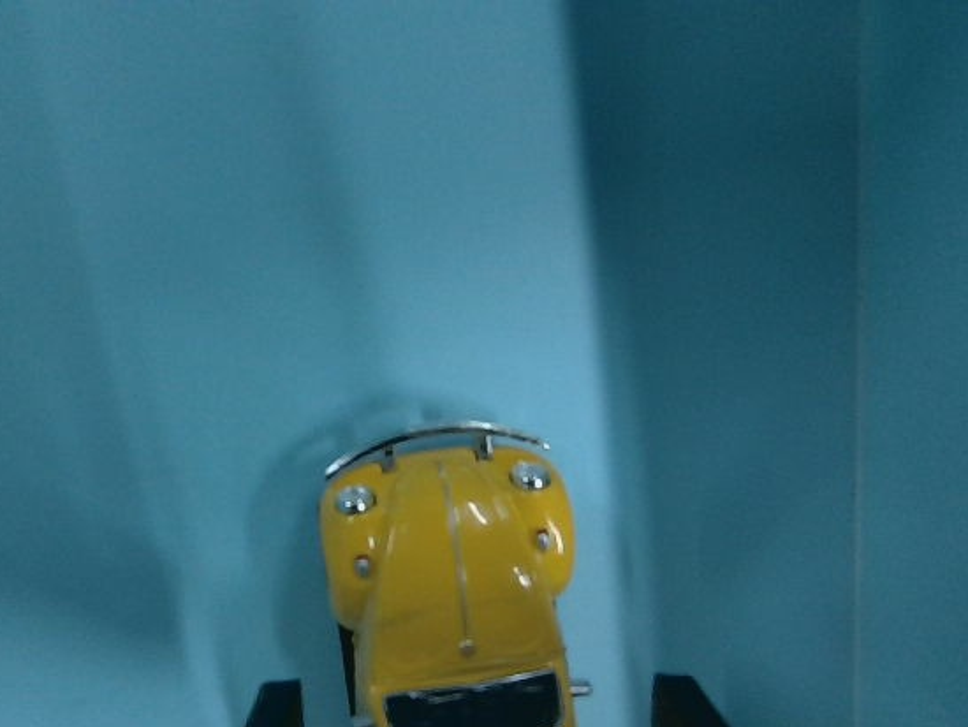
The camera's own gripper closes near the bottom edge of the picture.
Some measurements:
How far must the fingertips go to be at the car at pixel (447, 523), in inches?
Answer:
1.8 in
